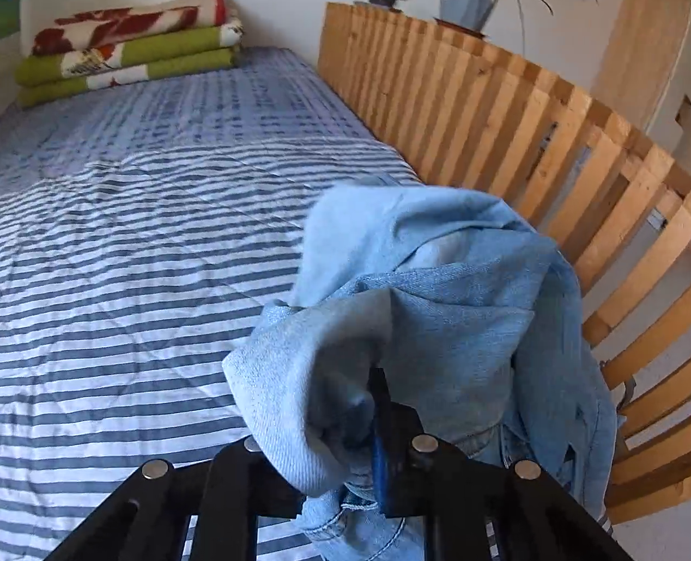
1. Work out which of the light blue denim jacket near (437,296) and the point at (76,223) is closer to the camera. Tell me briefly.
The light blue denim jacket near (437,296) is closest.
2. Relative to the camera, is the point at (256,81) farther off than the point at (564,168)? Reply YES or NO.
YES.
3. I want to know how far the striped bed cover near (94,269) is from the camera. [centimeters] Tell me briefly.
30.9 cm, roughly.
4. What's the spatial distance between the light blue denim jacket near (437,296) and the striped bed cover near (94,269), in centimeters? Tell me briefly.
About 37.1 cm.
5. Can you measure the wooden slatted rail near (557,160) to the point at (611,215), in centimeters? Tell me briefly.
I get 9.1 cm.
